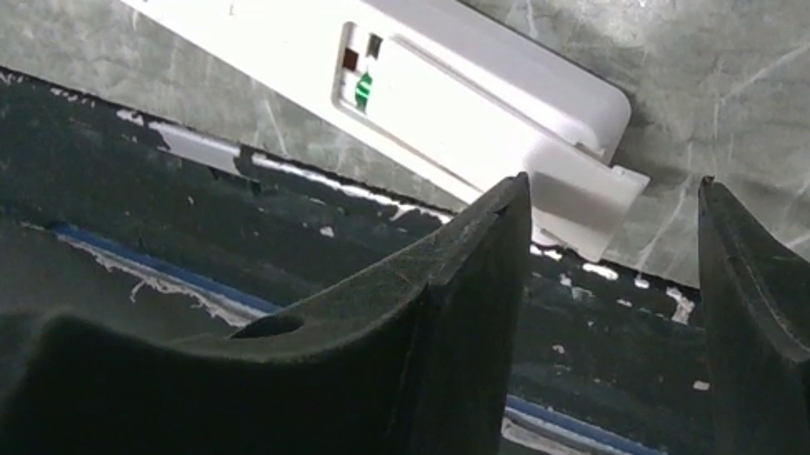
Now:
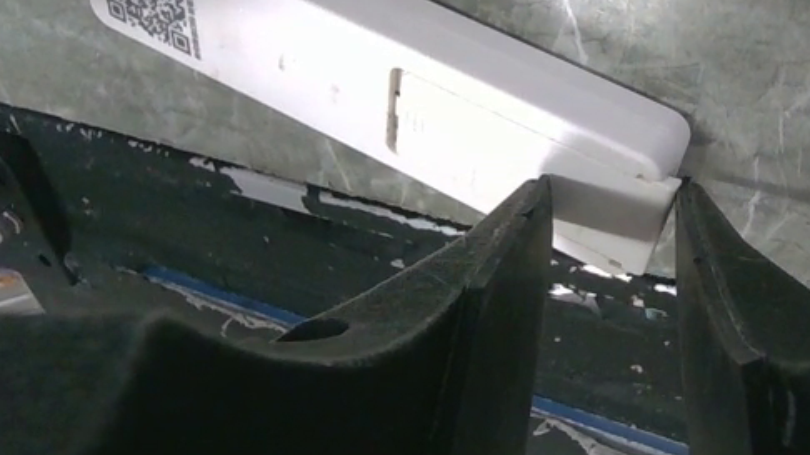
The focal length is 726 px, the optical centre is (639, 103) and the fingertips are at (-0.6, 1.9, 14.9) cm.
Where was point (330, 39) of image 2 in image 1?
out of view
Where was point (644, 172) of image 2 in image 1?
[589, 149]
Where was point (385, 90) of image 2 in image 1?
[337, 45]
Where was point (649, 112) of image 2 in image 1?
[596, 90]
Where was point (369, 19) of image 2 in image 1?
out of view
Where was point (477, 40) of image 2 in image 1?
[435, 6]
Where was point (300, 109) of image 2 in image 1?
[245, 60]
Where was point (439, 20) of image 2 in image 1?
out of view
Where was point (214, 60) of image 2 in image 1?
[161, 4]
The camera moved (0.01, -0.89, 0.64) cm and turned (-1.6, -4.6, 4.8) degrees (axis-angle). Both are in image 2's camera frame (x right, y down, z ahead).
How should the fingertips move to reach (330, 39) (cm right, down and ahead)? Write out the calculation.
In image 1: out of view, so can't triangulate
Depth by eye ≈ 15.1 cm
Right of the camera = (x − centre x) × depth ÷ focal length = (330 − 639) × 15.1 ÷ 726 = -6.4 cm
Down from the camera = (y − centre y) × depth ÷ focal length = (39 − 103) × 15.1 ÷ 726 = -1.3 cm
Offset = (right, down, depth) − fingertips = (-6.4, -1.3, 15.1) − (-0.6, 1.9, 14.9) = (-5.8, -3.2, 0.2) cm
Between the fingers? no
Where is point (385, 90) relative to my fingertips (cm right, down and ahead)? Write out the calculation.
In image 1: (337, 45)
Lens distortion: small
Corrected for the turn = (337, 45) rotated by (1.6, 4.6, -4.8) degrees = (398, 49)
Disparity in y = 49 − 90 = -41 px
Pixels from centre = 49 − 103 = -54 px
Depth = (focal length × move down − pixels from centre × move ahead) ÷ disparity = (726 × (-0.89) − (-54) × 0.64) ÷ (-41) = (-646.14 − (-34.56)) ÷ (-41) = -611.58 ÷ (-41) = 14.9 cm
Right of the camera = (x − centre x) × depth ÷ focal length = (385 − 639) × 14.9 ÷ 726 = -5.2 cm
Down from the camera = (y − centre y) × depth ÷ focal length = (90 − 103) × 14.9 ÷ 726 = -0.3 cm
Offset = (right, down, depth) − fingertips = (-5.2, -0.3, 14.9) − (-0.6, 1.9, 14.9) = (-4.6, -2.2, 0.0) cm
Between the fingers? no
